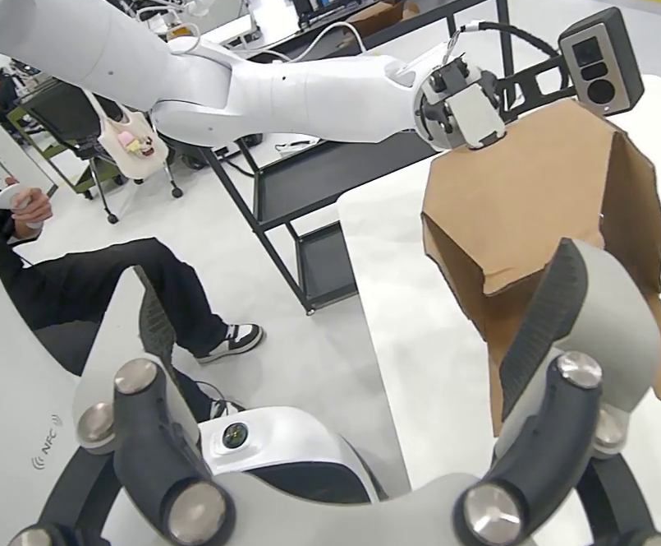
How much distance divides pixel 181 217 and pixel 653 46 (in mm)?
2223

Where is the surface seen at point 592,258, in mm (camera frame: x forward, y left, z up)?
(84, -59, 2)

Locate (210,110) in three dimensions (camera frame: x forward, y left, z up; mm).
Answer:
(416, 128, 167)

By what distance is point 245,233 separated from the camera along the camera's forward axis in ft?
5.450

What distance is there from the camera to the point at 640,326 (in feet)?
0.249

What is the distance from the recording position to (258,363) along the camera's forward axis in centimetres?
117.0

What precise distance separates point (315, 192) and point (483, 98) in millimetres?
818

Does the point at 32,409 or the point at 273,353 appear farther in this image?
the point at 273,353

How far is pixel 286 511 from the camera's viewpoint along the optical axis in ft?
0.220

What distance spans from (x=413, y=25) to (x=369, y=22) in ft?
0.325

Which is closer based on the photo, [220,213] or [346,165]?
[346,165]

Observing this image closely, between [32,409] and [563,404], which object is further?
[32,409]

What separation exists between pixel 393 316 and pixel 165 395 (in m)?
0.407

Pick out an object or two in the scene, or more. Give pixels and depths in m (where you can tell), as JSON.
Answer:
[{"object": "black shelf rack", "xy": [331, 178], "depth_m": 1.037}, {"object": "carton", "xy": [532, 188]}]

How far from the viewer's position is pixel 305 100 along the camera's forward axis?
15.22 inches

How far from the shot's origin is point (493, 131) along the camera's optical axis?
0.204 metres

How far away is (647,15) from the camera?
149.7cm

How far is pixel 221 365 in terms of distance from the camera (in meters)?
1.216
